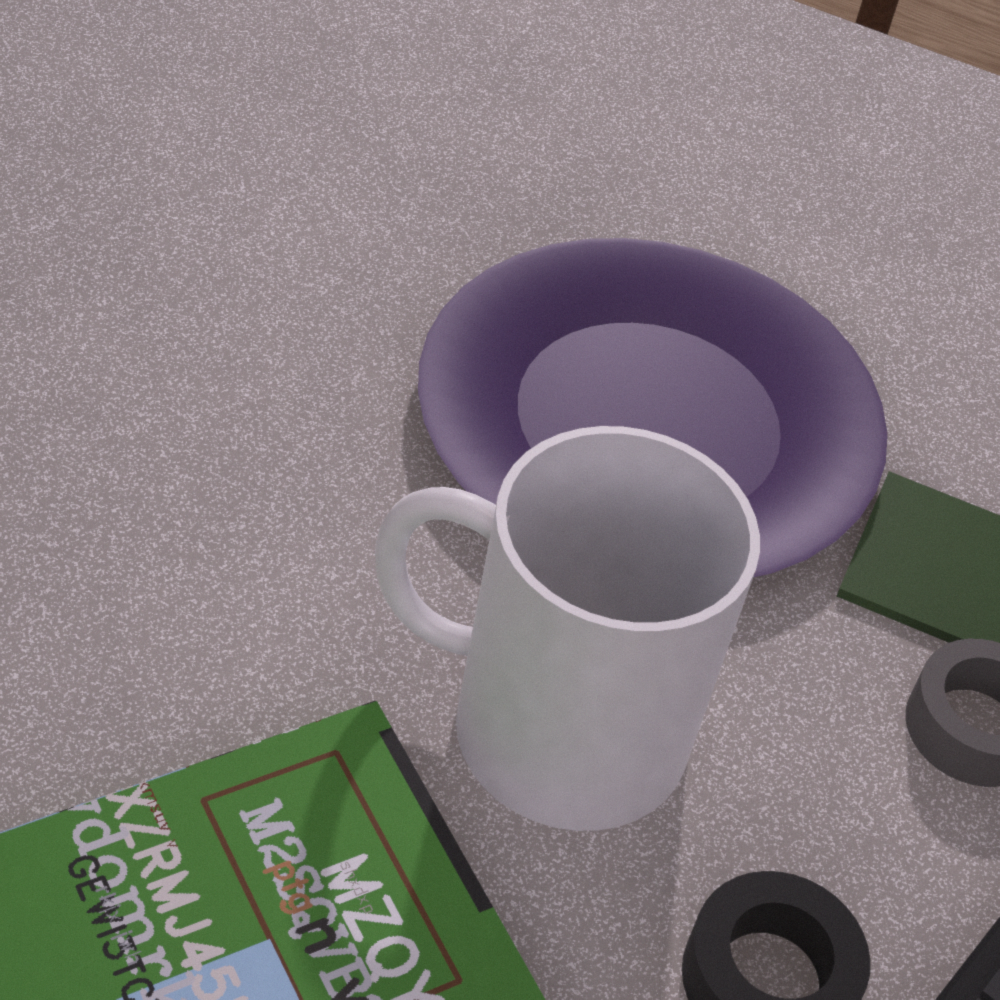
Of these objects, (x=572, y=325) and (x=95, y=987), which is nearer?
(x=95, y=987)

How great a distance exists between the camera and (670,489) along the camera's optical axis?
62.0cm

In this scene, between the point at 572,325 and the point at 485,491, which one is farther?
the point at 572,325

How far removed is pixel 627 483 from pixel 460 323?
0.164m

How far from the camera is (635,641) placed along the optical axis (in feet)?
1.843

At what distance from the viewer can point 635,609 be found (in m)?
0.666

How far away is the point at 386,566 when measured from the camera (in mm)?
629

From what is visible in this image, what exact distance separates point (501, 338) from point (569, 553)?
0.144m

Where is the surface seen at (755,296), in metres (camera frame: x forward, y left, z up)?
(0.798, -0.103, 0.082)

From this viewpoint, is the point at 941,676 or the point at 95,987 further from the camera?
the point at 941,676

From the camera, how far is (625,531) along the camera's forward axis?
2.103ft

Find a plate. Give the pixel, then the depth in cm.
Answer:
(661, 373), 77.5 cm

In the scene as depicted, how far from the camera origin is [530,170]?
0.852m

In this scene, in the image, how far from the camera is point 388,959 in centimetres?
58.6

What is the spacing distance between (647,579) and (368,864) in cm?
13.2

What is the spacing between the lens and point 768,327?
0.790 meters

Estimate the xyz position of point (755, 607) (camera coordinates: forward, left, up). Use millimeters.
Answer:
(708, -91, -38)

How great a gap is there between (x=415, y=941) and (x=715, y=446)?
246mm
